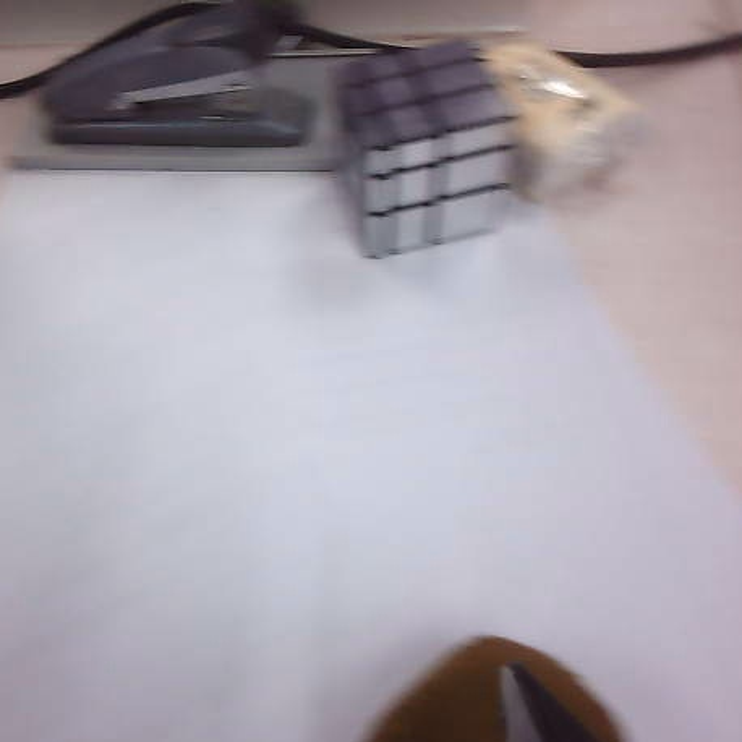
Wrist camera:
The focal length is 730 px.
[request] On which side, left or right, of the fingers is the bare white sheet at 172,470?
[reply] left
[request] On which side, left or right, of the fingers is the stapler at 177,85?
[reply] left
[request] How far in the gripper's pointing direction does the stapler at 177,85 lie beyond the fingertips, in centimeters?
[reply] 30.8
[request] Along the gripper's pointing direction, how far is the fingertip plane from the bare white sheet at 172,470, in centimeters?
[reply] 15.2
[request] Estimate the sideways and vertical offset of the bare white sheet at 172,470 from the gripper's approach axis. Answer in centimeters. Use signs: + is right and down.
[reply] (-3.4, 8.6)
